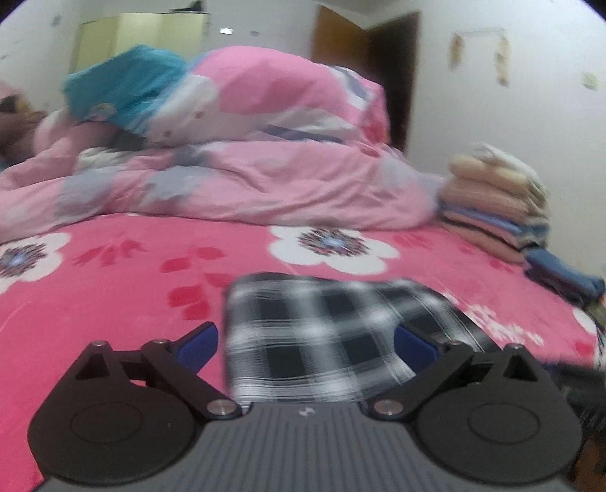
**Could you estimate how far pixel [202, 172] is from the camera?**
about 652 mm

**I want to know how far pixel [374, 376] is from the camera.**
about 206 mm

**Say the depth of pixel [456, 207].**
about 715 mm

